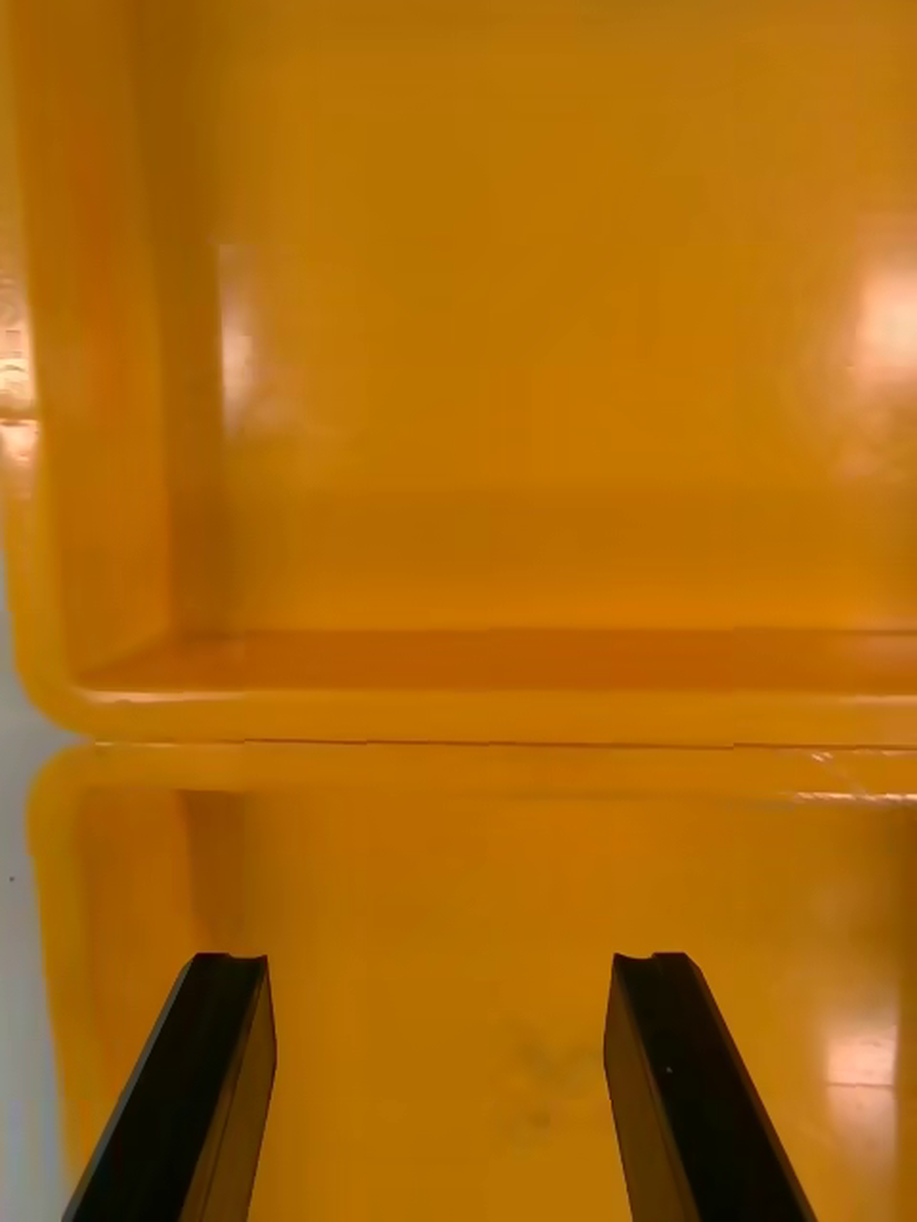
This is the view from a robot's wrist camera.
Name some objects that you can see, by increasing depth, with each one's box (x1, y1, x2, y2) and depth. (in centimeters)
1. yellow plastic bin: [0, 0, 917, 745], 25.4 cm
2. yellow plastic bin: [31, 745, 917, 1222], 28.8 cm

